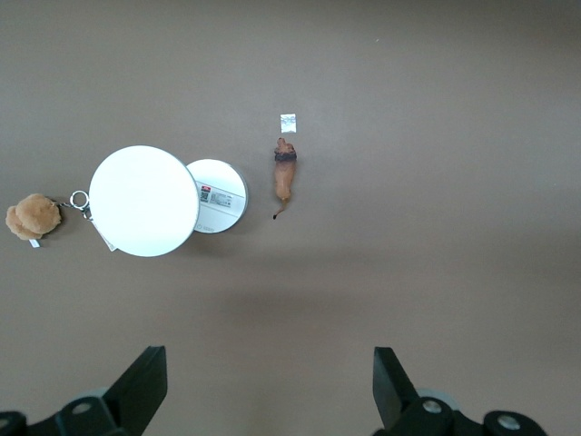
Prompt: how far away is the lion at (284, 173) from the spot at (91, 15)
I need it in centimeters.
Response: Approximately 39.5 centimeters.

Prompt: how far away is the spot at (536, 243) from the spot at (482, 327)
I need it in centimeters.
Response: Approximately 17.3 centimeters.

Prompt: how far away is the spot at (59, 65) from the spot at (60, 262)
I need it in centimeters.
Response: Approximately 32.2 centimeters.

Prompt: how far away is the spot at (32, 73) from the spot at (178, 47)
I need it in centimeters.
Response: Approximately 23.8 centimeters.

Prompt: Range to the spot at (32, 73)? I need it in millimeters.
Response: Approximately 558 millimeters.

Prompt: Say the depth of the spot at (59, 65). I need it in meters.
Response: Close to 0.557 meters.

